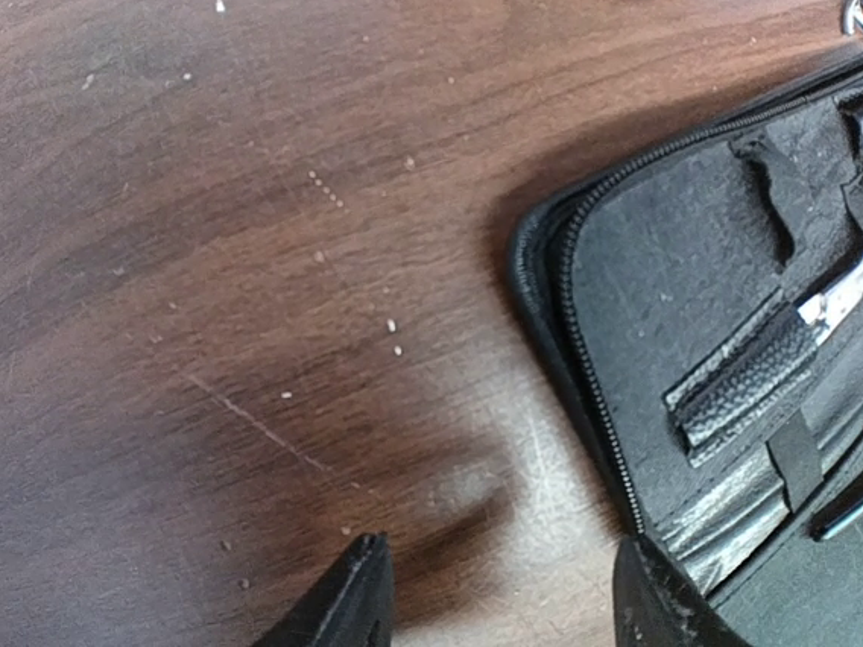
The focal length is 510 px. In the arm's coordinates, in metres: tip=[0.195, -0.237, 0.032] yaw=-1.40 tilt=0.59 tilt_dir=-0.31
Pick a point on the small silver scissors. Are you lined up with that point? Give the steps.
Small silver scissors: pixel (860, 12)
Spot straight below the gripper: (473, 524)
Offset right in the picture ≈ 0.192 m
Offset up in the picture ≈ 0.202 m
Picture right, in the arm's axes = (cos(yaw), sin(yaw)) = (cos(-1.40), sin(-1.40)) = (0.170, -0.985)
Picture up, in the arm's axes = (-sin(yaw), cos(yaw)) = (0.985, 0.170)
Move = offset right * picture right + offset up * picture up = 0.192 * (0.170, -0.985) + 0.202 * (0.985, 0.170) = (0.232, -0.155) m
Goal = tip + move = (0.195, -0.237) + (0.232, -0.155) = (0.427, -0.392) m
Length of the move = sqrt(0.232^2 + (-0.155)^2) = 0.279 m
Lined up (within 0.02 m)? 0.279 >= 0.02, so no
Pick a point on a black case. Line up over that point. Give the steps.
Black case: pixel (648, 263)
Spot straight below the gripper: (473, 524)
Offset right in the picture ≈ 0.041 m
Offset up in the picture ≈ 0.064 m
Picture right, in the arm's axes = (cos(yaw), sin(yaw)) = (cos(-1.40), sin(-1.40)) = (0.170, -0.985)
Picture up, in the arm's axes = (-sin(yaw), cos(yaw)) = (0.985, 0.170)
Move = offset right * picture right + offset up * picture up = 0.041 * (0.170, -0.985) + 0.064 * (0.985, 0.170) = (0.070, -0.030) m
Goal = tip + move = (0.195, -0.237) + (0.070, -0.030) = (0.265, -0.267) m
Length of the move = sqrt(0.070^2 + (-0.030)^2) = 0.076 m
Already lined up (within 0.02 m)? 0.076 >= 0.02, so no
